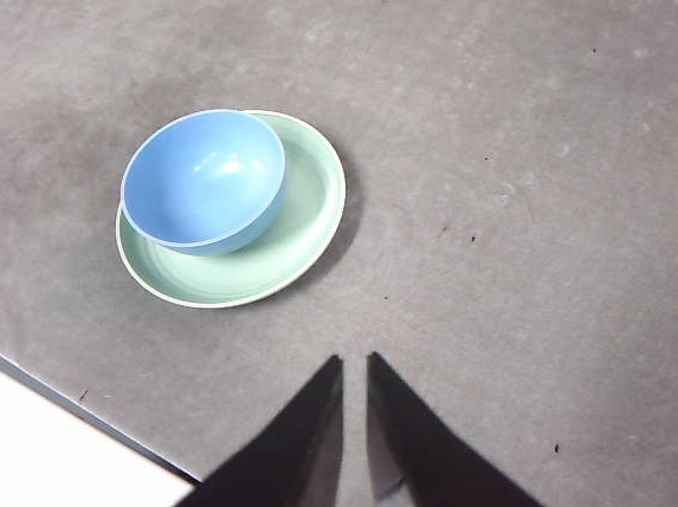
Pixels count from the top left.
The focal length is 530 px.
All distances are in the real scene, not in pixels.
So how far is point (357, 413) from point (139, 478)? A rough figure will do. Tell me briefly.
Around 161 millimeters.
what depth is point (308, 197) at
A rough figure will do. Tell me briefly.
Maybe 469 millimeters.
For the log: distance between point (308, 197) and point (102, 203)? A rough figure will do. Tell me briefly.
I'd say 200 millimeters.
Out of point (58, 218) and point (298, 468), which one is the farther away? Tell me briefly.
Point (58, 218) is further away.
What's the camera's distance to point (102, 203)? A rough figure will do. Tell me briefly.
It's roughly 510 millimeters from the lens.
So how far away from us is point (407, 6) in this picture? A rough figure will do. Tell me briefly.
Approximately 575 millimeters.
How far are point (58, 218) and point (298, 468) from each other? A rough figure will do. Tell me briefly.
Roughly 507 millimeters in a straight line.
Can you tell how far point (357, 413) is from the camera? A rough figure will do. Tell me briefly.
About 382 millimeters.
